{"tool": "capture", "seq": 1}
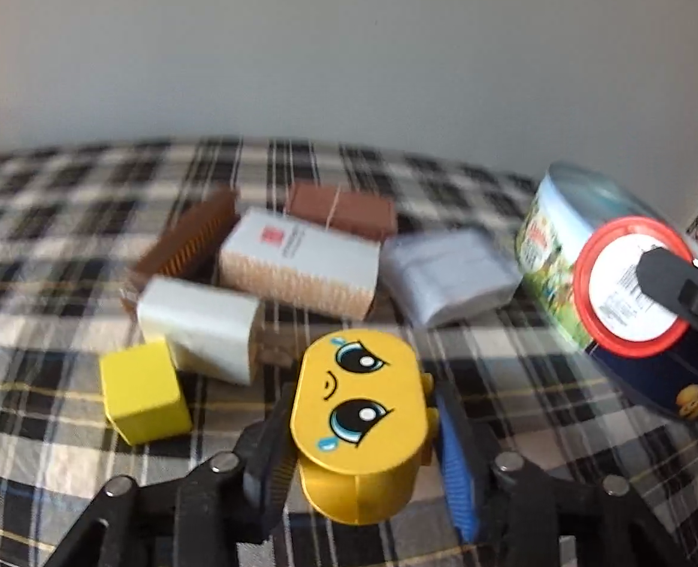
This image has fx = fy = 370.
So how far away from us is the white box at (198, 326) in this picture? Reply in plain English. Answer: Estimated at 12.3 cm.
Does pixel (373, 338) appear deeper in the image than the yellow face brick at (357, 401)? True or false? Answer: true
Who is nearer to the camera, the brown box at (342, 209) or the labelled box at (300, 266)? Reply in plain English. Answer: The labelled box, it seems.
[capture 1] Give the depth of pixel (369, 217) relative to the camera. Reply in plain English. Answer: Its depth is about 23.3 cm.
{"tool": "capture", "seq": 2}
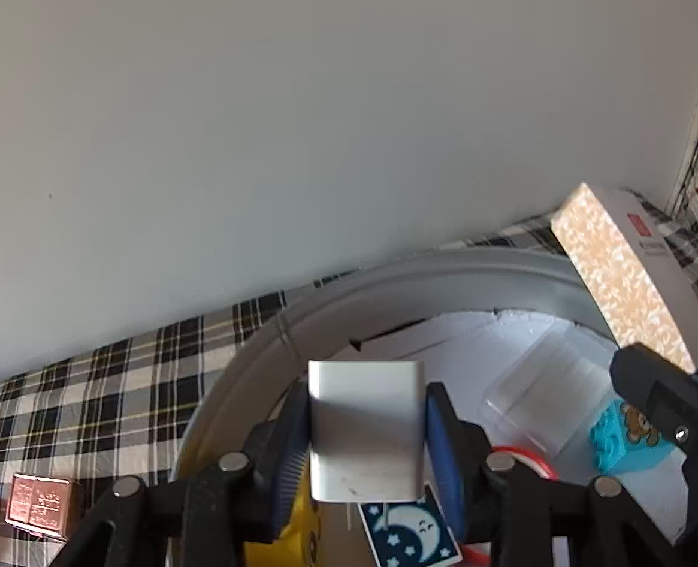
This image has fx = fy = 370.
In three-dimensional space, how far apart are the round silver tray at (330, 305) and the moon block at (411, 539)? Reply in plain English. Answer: approx 12.4 cm
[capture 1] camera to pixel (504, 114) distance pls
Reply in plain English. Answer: 37.6 cm.
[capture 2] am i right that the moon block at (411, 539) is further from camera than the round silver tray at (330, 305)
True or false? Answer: false
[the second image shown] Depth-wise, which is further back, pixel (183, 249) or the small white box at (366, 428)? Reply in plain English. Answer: Pixel (183, 249), I'd say.
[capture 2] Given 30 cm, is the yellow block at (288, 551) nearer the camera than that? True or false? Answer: true
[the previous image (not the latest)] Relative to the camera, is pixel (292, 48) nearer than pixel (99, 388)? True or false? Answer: false
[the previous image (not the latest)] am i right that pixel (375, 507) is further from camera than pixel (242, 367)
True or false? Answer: false
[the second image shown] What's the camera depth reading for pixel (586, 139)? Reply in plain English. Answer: The depth is 31.6 cm.
